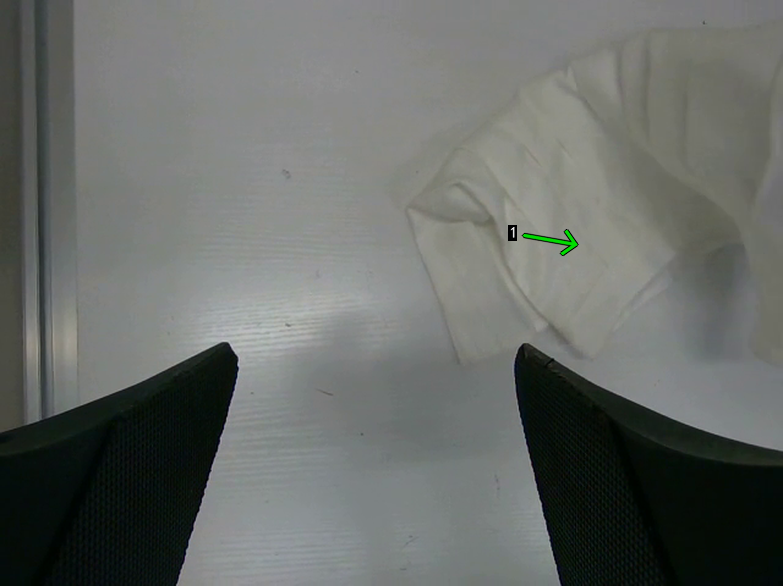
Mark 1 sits 11.4 inches from the gripper's fingertips.
